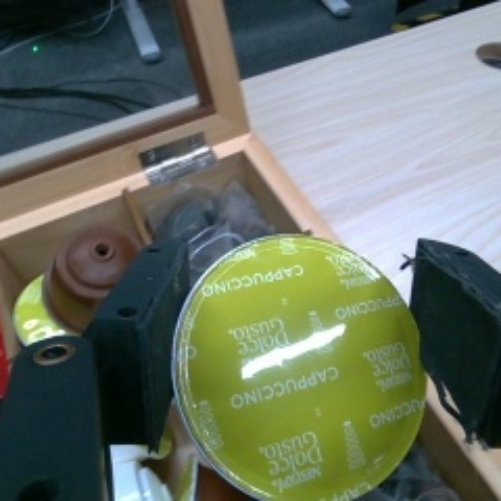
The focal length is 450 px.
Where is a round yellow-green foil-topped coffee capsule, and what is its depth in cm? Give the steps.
Position in the image: (301, 380)
Edge pixels: (174, 368), (420, 368)
Size in pixels = 420 - 174 = 246 px
Real size: about 4.4 cm
Distance = focal length * real size / size in pixels = 450 * 4.4 / 246 = 8.0 cm
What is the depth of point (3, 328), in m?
0.194
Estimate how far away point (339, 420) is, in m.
0.076
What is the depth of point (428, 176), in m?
0.342
